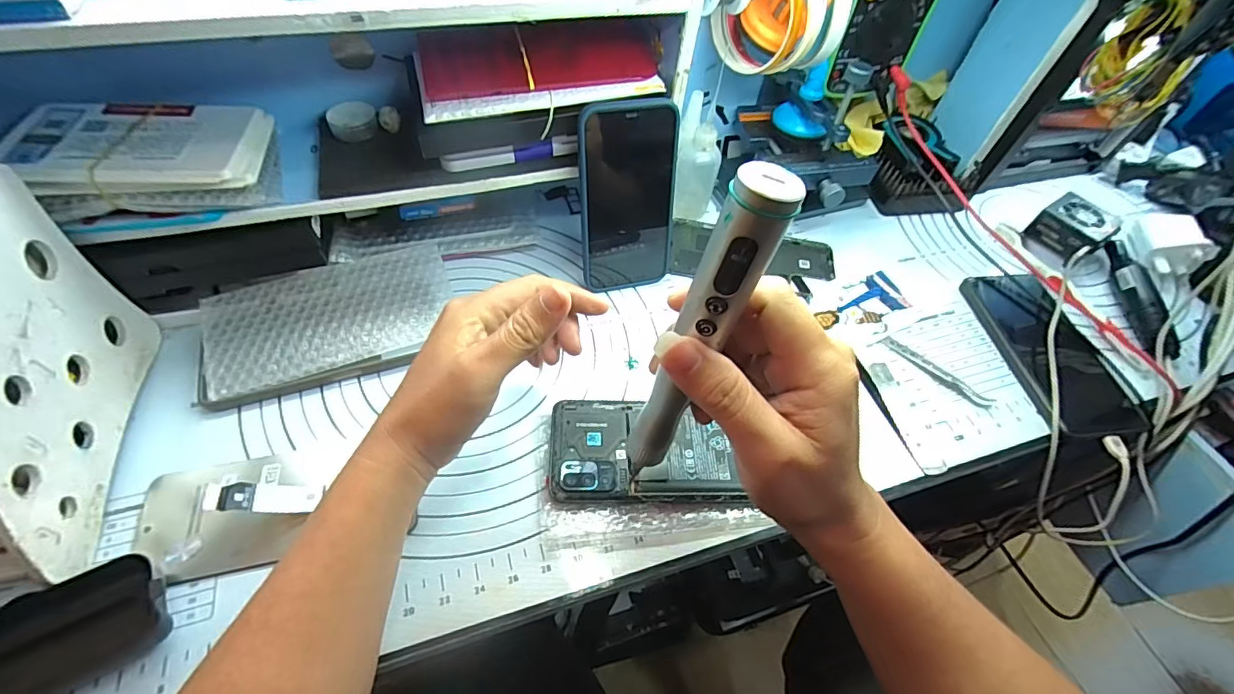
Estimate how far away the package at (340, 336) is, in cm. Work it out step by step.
Edges: (200, 356), (452, 292)
Actual size parallel to the image plane ≈ 19.7 cm
Size in the image = √((452 − 200)² + (356 − 292)²) = 260 px
Focal length ≈ 520 px
Depth = focal length × actual size ÷ size in the image = 520 × 19.7 ÷ 260 = 39.4 cm
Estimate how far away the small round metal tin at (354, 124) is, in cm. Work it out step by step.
Edges: (324, 120), (377, 120)
Actual size parallel to the image plane ≈ 4.0 cm
Size in the image = 377 − 324 = 53 px
Depth = focal length × actual size ÷ size in the image = 520 × 4.0 ÷ 53 = 39.2 cm
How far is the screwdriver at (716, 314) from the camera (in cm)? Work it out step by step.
Edges: (780, 165), (629, 469)
Actual size parallel to the image plane ≈ 15.2 cm
Size in the image = √((780 − 629)² + (469 − 165)²) = 339 px
Depth = focal length × actual size ÷ size in the image = 520 × 15.2 ÷ 339 = 23.3 cm
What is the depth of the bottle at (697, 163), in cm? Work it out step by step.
Edges: (702, 91), (689, 220)
Actual size parallel to the image plane ≈ 12.2 cm
Size in the image = √((702 − 689)² + (220 − 91)²) = 130 px
Depth = focal length × actual size ÷ size in the image = 520 × 12.2 ÷ 130 = 48.8 cm
